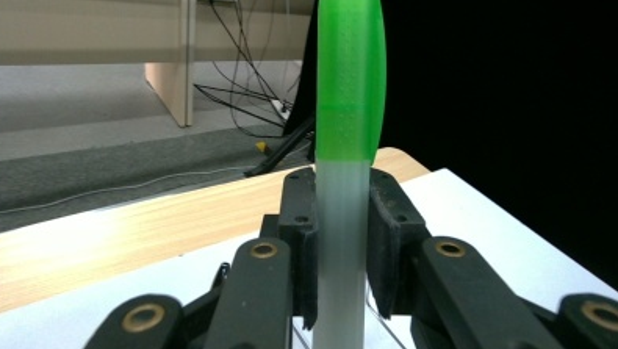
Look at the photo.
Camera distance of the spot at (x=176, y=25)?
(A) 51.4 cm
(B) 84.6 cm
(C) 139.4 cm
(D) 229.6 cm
C
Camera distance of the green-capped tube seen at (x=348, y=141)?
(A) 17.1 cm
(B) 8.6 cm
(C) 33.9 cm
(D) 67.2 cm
B
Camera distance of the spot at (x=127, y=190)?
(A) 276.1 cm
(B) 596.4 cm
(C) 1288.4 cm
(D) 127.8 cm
D
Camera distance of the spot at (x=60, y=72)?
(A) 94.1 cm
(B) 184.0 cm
B
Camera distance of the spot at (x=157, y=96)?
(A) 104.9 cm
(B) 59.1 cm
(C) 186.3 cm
C
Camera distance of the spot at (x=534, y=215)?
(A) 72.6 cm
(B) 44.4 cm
A
